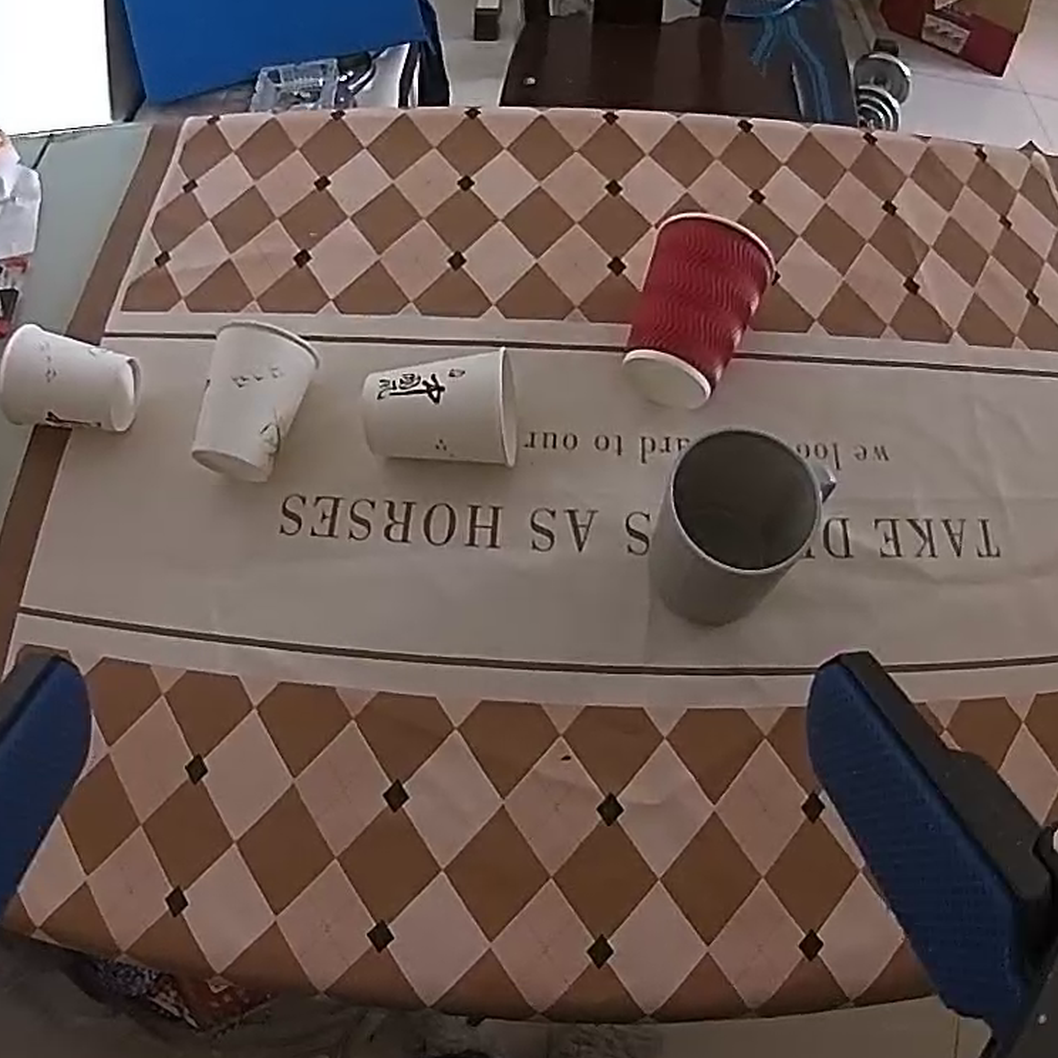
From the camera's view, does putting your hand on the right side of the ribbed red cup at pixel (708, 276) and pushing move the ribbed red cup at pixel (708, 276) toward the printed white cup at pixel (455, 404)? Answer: yes
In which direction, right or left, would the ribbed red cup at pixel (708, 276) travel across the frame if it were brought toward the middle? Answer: left
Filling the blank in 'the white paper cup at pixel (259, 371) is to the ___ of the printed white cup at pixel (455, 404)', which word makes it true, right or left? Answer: left
